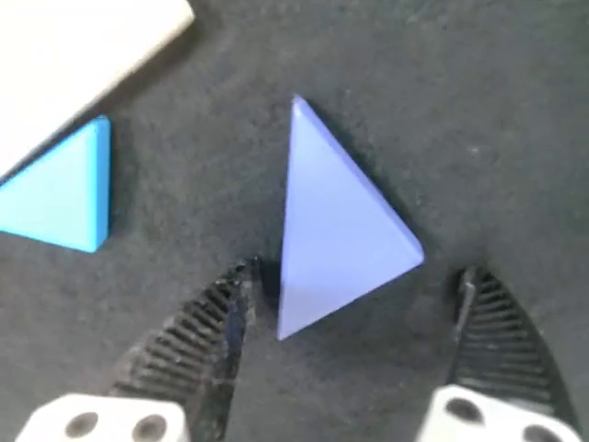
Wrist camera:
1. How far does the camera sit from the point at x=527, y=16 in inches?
approx. 3.3 inches
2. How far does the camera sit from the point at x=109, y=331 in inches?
approx. 5.2 inches
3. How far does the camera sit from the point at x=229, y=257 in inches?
approx. 4.6 inches
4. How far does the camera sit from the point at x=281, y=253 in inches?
approx. 4.5 inches
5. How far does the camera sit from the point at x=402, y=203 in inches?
approx. 4.1 inches
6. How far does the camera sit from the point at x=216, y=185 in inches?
approx. 4.2 inches
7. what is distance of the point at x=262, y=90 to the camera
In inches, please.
approx. 3.7 inches
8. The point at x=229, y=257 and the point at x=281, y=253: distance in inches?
approx. 0.6 inches
